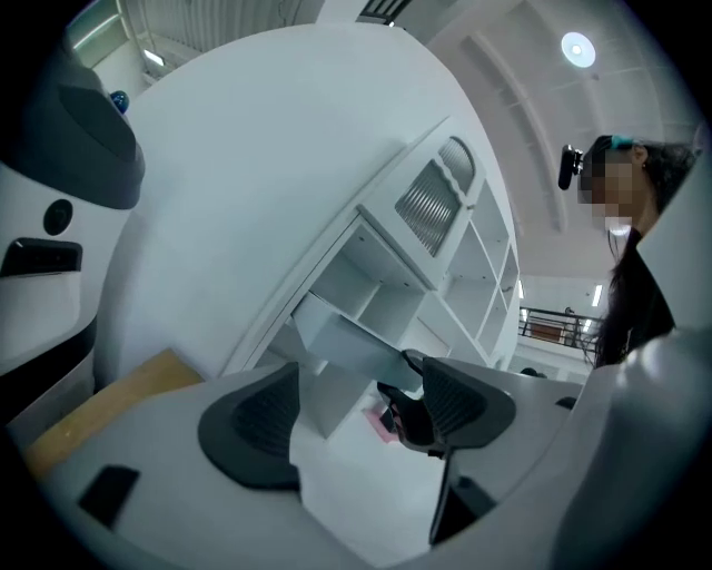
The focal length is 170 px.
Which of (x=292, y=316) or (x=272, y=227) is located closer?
(x=292, y=316)

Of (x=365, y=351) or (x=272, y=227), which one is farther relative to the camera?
(x=272, y=227)

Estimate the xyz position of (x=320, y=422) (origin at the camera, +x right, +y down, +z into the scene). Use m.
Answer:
(-0.106, 0.402, 0.398)

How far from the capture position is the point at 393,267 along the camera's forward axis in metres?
0.44

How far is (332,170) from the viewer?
54.7 centimetres

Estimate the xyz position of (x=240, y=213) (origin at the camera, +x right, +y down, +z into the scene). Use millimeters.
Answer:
(-358, -215, 433)

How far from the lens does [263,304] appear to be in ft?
1.56

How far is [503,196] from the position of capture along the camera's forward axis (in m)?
1.29

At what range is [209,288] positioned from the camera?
1.328 ft

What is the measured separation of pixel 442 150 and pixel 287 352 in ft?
2.81

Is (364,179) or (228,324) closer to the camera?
(228,324)

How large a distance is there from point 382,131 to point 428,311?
2.731ft

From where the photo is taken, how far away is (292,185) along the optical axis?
49.4 centimetres

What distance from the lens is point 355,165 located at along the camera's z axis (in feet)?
1.92

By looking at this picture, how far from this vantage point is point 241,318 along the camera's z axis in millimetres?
450

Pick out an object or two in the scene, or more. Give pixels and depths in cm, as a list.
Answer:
- box (345, 341): 22.0 cm
- shelf (445, 222): 45.2 cm

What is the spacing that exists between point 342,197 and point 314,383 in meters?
0.68

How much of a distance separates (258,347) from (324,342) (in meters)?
0.16
